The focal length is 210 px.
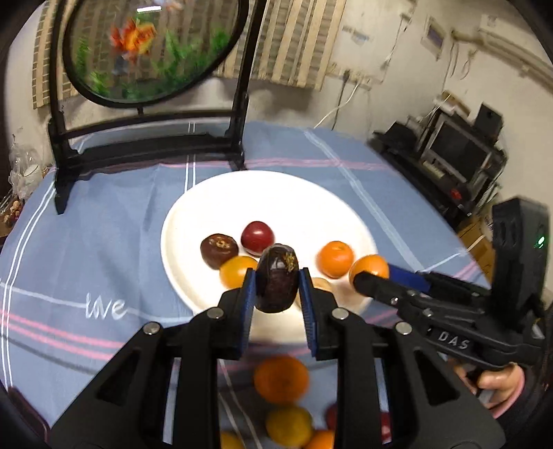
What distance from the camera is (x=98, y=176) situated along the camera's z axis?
0.912 ft

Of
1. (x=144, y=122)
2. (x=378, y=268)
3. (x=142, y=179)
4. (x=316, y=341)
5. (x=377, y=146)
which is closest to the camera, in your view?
(x=316, y=341)

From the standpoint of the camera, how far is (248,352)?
0.166 m

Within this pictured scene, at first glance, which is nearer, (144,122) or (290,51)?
(144,122)

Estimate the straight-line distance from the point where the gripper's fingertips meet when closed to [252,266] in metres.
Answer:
0.065

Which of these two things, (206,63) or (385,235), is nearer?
(206,63)

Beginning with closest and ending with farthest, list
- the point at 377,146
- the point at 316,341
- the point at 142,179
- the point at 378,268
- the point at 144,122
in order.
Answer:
the point at 316,341
the point at 378,268
the point at 144,122
the point at 142,179
the point at 377,146

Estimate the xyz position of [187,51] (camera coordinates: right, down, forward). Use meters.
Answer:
(-0.132, -0.248, 0.221)

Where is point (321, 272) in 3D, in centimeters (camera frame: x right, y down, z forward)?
(5.3, 6.3, 24.0)

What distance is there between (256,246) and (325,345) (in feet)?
0.547

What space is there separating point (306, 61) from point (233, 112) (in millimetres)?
680

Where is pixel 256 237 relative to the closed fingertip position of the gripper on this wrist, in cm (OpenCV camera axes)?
(-2.0, -1.5, 9.4)

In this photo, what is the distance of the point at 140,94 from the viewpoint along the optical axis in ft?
0.769

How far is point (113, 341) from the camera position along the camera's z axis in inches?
5.10

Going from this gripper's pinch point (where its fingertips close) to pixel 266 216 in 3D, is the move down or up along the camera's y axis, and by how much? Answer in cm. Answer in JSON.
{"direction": "up", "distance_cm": 3.8}

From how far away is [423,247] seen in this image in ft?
1.032

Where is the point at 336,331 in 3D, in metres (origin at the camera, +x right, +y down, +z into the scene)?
(0.022, 0.042, 0.070)

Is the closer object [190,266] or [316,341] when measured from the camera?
[316,341]

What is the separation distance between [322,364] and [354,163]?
0.432 meters

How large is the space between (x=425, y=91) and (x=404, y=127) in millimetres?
500

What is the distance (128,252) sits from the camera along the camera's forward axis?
0.668 ft

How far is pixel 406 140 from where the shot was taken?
99.1 centimetres

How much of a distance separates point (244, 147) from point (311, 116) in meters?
0.778

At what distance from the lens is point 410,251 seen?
11.85 inches

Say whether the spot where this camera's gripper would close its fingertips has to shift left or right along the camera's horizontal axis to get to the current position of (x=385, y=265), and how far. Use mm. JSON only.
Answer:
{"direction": "right", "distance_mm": 93}

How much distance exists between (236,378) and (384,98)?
146.0 cm

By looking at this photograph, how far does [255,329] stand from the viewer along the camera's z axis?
168 mm
